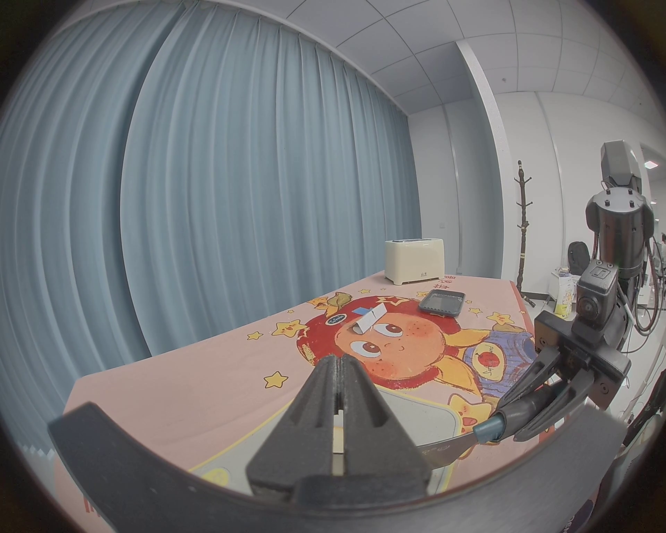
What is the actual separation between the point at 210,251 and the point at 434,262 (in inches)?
38.46

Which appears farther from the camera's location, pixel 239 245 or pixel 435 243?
pixel 239 245

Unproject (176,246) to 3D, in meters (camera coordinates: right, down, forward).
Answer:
(-0.675, -0.082, 0.627)

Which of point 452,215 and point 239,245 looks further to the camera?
point 452,215

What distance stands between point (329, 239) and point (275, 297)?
1.837 feet

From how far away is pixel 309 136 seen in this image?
1.092 m

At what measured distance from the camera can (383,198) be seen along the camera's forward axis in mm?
1788

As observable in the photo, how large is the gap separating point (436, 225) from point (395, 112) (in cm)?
178.9

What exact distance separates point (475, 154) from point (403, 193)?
4.306ft

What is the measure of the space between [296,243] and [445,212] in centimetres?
239.4

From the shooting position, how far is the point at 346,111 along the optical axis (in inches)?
51.93

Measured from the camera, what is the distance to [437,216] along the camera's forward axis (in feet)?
8.124

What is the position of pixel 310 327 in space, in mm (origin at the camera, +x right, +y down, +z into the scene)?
(-51, 142, 402)

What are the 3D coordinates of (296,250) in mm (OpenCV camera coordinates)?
(-227, -98, 1137)

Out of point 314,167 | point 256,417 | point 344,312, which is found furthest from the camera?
point 314,167

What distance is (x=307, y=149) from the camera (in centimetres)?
109.6

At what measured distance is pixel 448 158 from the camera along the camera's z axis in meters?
2.141

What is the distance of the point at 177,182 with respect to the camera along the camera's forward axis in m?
0.610

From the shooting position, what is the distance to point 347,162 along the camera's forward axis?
1.362 metres

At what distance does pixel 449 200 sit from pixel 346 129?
74.68 inches

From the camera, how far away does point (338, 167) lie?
129.8 cm

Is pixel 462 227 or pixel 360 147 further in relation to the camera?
pixel 462 227

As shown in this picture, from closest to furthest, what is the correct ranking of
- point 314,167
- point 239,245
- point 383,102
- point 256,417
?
point 256,417, point 239,245, point 314,167, point 383,102
